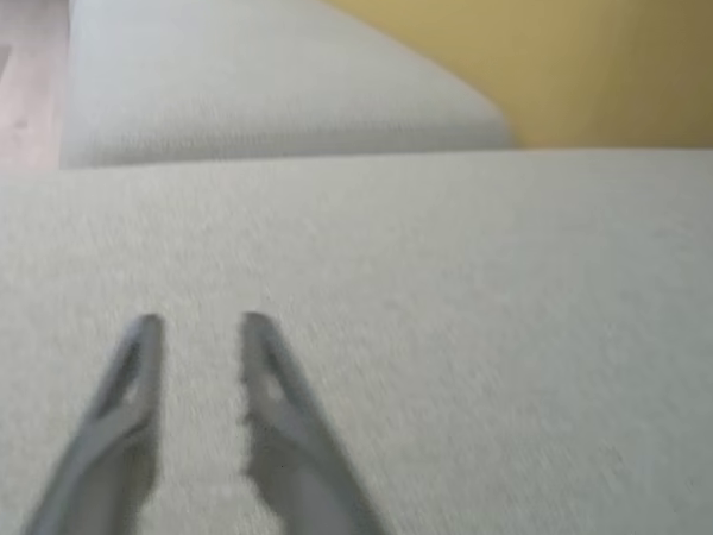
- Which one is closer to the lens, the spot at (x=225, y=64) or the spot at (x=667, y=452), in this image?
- The spot at (x=667, y=452).
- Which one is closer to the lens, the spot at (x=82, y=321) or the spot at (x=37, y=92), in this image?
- The spot at (x=82, y=321).
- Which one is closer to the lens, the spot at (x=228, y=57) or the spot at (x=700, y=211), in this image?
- The spot at (x=700, y=211).
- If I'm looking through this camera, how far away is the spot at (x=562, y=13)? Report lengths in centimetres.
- Roughly 78.2 cm.
